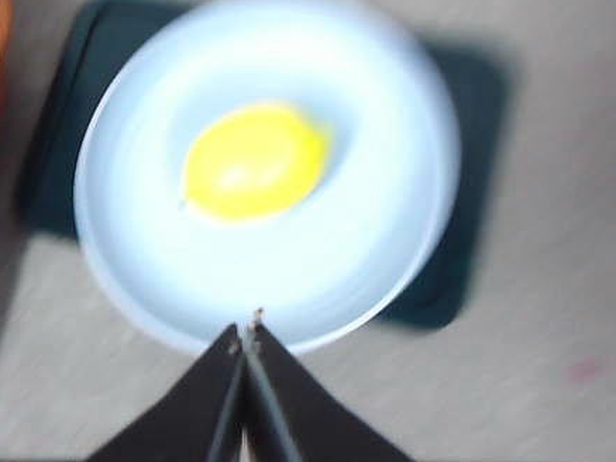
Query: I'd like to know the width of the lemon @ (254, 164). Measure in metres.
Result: About 0.069m across.
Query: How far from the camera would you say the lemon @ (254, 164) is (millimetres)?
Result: 303mm or so.
